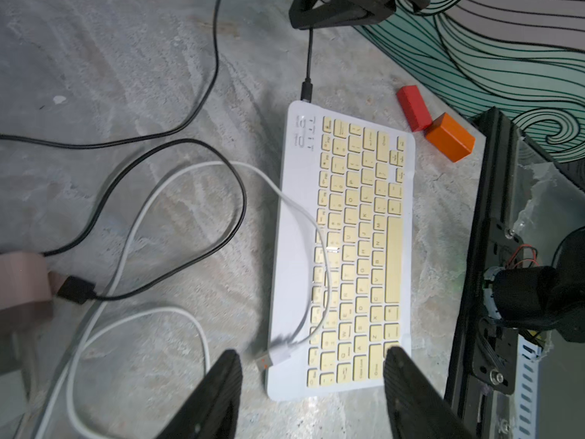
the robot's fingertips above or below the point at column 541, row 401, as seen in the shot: Above
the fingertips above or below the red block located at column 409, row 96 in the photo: Below
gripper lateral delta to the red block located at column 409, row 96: 0.138 meters right
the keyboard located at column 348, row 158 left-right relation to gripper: Right
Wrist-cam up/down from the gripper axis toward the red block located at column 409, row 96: Up
